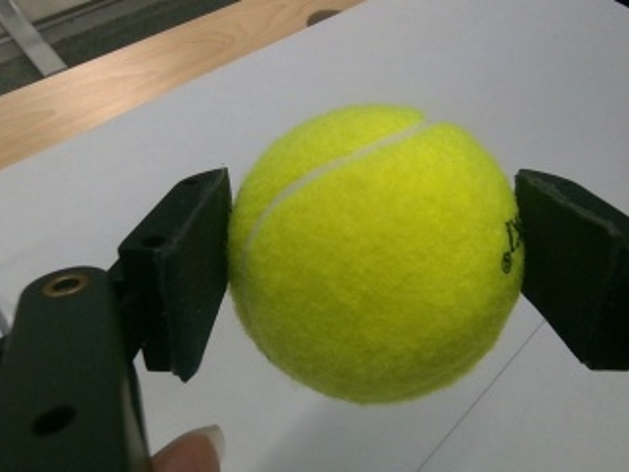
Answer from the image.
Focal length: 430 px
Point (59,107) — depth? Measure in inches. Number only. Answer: 14
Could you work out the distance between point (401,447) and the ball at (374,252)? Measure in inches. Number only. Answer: 7
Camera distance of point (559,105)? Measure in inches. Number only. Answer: 13
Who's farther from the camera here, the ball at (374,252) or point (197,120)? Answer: point (197,120)
